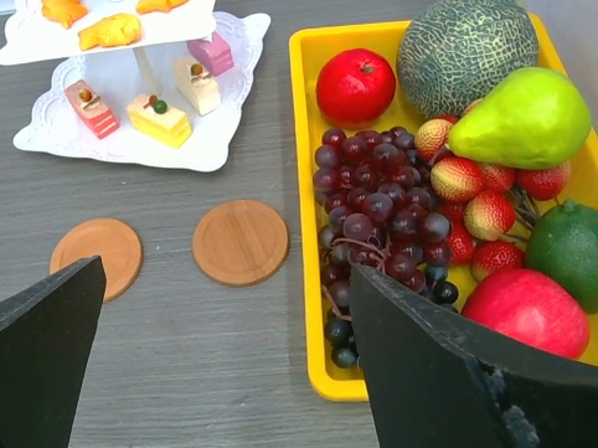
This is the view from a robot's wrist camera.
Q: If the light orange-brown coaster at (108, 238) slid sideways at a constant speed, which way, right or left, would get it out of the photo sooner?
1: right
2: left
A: 2: left
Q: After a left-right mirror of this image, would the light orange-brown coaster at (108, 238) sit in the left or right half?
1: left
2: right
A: 2: right
